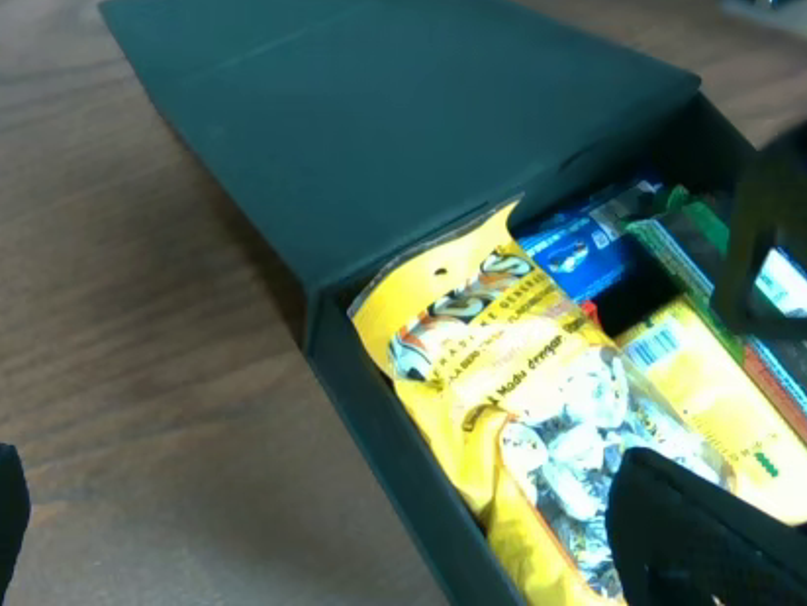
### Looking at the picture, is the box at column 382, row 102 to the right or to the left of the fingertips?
right

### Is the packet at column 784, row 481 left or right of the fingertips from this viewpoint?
right

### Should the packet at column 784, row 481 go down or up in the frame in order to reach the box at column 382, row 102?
up

